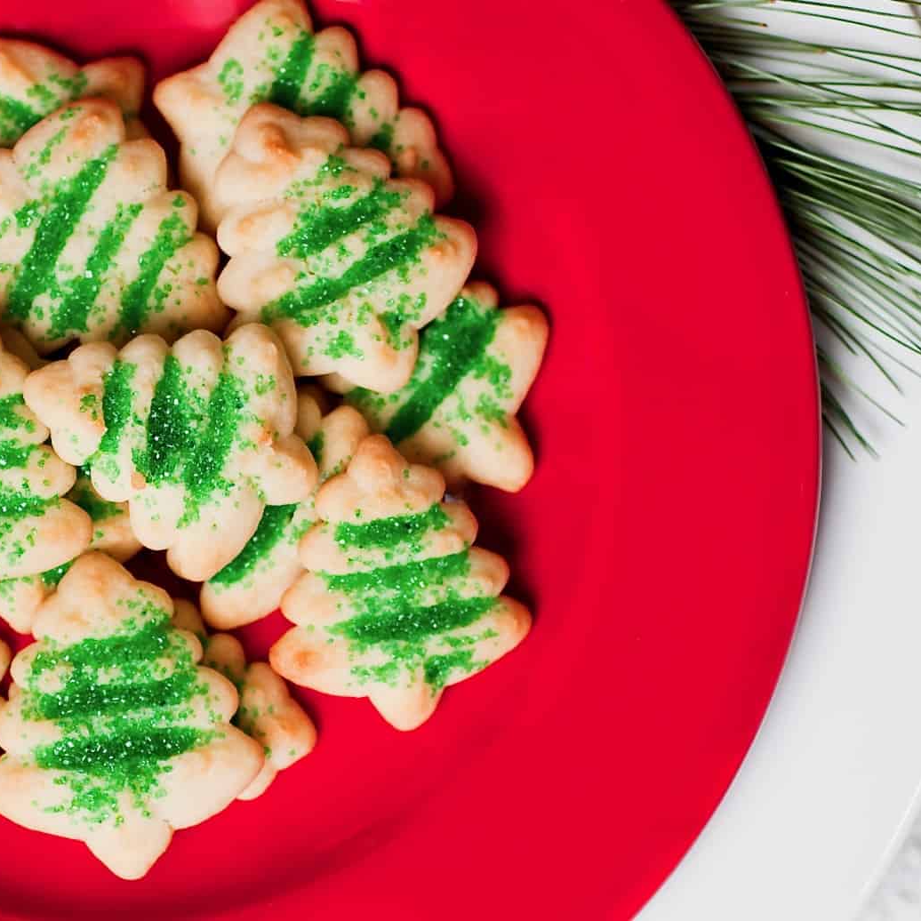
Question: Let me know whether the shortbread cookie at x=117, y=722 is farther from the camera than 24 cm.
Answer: Yep.

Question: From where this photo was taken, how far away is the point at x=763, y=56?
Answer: 30.9 cm.

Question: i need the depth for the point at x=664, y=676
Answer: 31.3 cm.

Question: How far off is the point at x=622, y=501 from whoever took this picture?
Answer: 31.2 cm.

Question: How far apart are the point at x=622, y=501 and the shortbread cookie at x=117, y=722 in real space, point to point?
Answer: 8.7 cm.

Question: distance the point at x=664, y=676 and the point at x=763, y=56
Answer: 9.9 cm.

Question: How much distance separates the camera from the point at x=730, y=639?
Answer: 30.9 cm.

